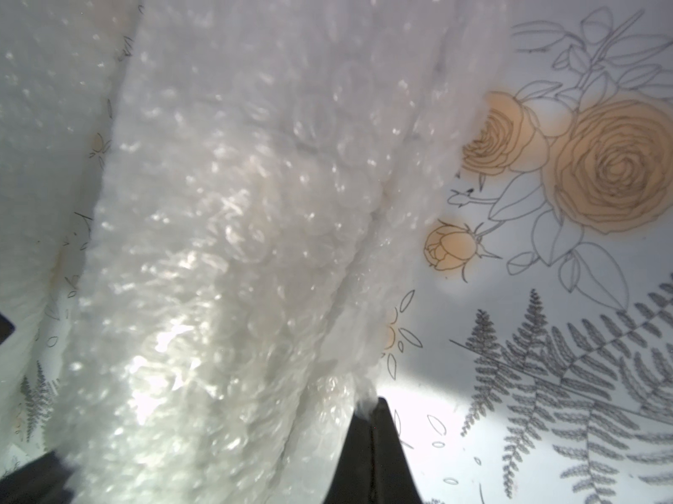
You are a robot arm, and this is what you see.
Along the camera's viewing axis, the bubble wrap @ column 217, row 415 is 6.6 cm out.
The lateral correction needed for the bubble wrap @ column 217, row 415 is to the left.
